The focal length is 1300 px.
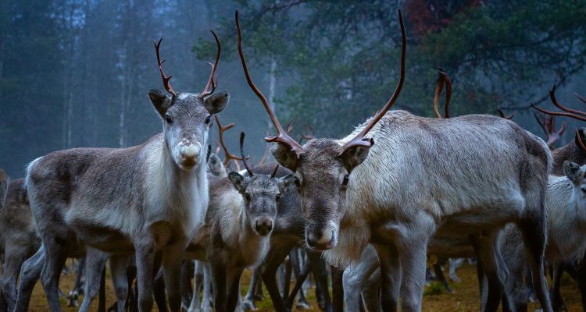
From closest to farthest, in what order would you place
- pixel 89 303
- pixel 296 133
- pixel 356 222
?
pixel 356 222, pixel 89 303, pixel 296 133

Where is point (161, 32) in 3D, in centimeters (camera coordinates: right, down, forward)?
(-444, -418, 4387)

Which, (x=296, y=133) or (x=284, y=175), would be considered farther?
(x=296, y=133)

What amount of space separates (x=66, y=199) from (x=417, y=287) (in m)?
4.73

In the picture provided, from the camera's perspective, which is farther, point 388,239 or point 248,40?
point 248,40

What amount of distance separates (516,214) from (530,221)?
30 centimetres

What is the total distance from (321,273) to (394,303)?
5.18 m

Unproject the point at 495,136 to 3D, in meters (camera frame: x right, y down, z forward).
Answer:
(1.50, -0.14, 9.64)

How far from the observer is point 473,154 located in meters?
9.20

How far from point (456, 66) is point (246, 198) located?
682 inches

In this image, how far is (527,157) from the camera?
9664mm

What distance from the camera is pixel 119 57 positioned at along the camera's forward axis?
1622 inches

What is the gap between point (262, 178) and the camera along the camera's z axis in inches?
502

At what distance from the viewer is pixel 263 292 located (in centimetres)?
2100

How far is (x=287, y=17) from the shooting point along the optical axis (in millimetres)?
34156

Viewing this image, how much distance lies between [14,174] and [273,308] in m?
15.5

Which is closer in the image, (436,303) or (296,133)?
(436,303)

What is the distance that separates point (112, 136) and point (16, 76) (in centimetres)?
788

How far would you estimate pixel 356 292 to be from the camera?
35.4ft

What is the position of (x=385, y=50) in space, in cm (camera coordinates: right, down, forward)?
(227, -259, 3184)

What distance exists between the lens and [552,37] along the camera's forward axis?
28234mm

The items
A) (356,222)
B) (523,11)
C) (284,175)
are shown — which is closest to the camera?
(356,222)

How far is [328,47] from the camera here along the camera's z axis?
110 ft
